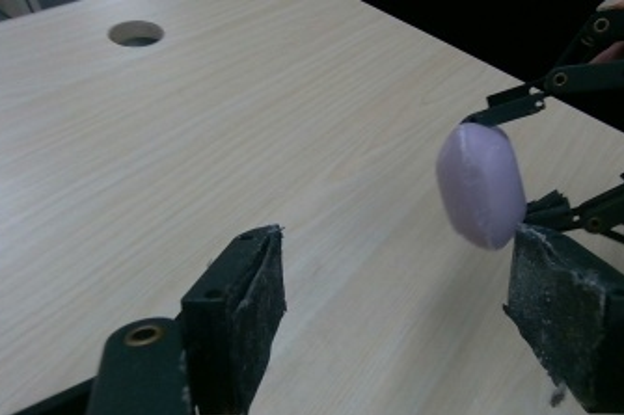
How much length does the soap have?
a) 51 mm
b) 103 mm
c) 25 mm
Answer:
a
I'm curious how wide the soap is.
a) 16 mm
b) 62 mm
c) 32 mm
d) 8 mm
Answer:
c
